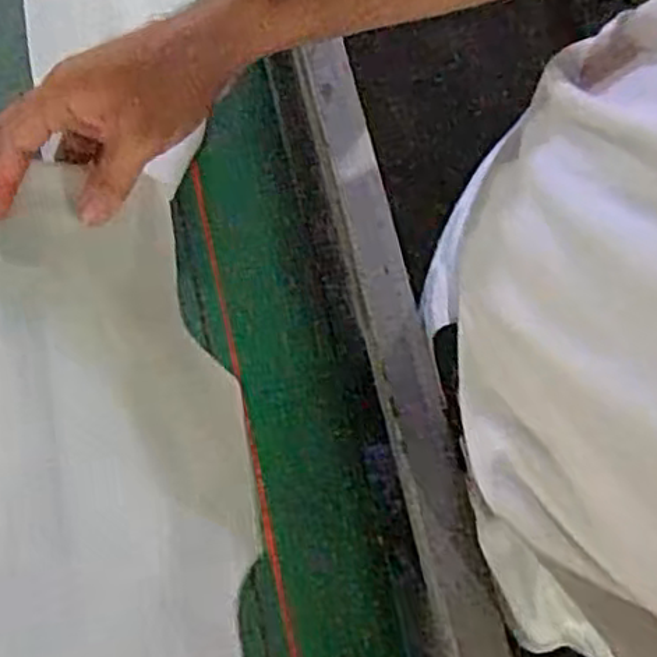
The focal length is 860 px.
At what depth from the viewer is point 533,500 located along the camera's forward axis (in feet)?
1.354

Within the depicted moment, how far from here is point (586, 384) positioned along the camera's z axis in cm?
35.2

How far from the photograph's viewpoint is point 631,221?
0.324 meters

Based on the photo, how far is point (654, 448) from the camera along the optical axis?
32.4cm

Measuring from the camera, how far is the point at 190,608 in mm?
445

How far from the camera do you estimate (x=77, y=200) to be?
0.465 m

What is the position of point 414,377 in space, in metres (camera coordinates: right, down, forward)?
(0.053, 0.027, 0.586)

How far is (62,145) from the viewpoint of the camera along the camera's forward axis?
47.3 cm

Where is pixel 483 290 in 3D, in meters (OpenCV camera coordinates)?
(0.070, -0.021, 0.413)

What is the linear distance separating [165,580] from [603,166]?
0.930 feet

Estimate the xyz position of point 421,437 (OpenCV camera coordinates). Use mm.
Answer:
(56, 64, 580)

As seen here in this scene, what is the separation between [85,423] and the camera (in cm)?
44.6

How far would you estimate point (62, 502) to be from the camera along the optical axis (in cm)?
43.4
